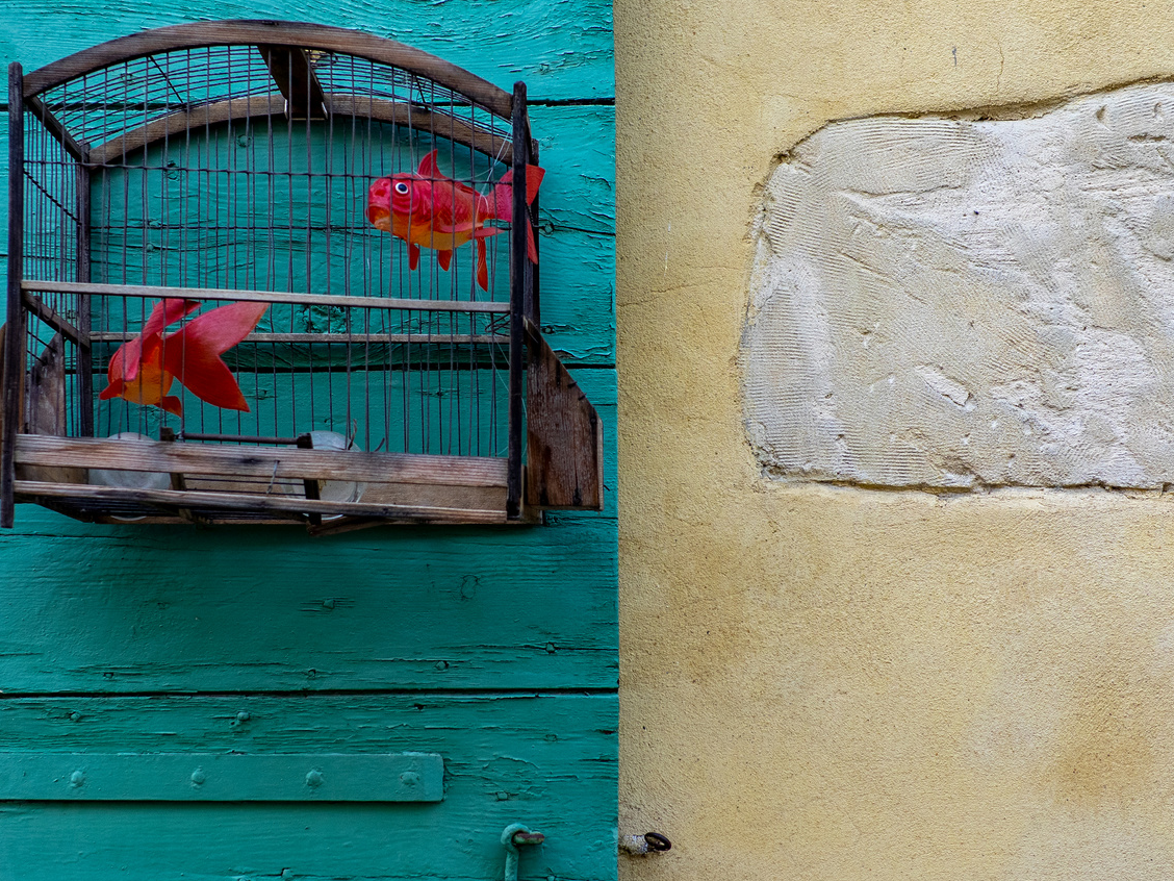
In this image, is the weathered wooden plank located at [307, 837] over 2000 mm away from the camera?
no
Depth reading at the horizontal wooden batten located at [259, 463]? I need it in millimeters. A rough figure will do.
The distance between the lens and the horizontal wooden batten located at [259, 463] is 855 mm.
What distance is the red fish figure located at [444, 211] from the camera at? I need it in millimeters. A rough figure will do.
The red fish figure located at [444, 211] lies at roughly 915 mm from the camera.
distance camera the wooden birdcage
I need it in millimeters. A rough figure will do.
The distance from the camera to the wooden birdcage is 1033 mm.
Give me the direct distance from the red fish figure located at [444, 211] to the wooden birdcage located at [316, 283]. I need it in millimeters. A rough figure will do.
Between the red fish figure located at [444, 211] and the wooden birdcage located at [316, 283], the distance is 156 mm.
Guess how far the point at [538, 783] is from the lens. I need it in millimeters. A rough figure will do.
Seen from the camera, the point at [538, 783] lies at a depth of 1025 mm.
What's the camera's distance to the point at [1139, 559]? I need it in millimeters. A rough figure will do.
The camera is separated from the point at [1139, 559] by 1053 mm.
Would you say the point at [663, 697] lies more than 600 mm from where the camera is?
yes
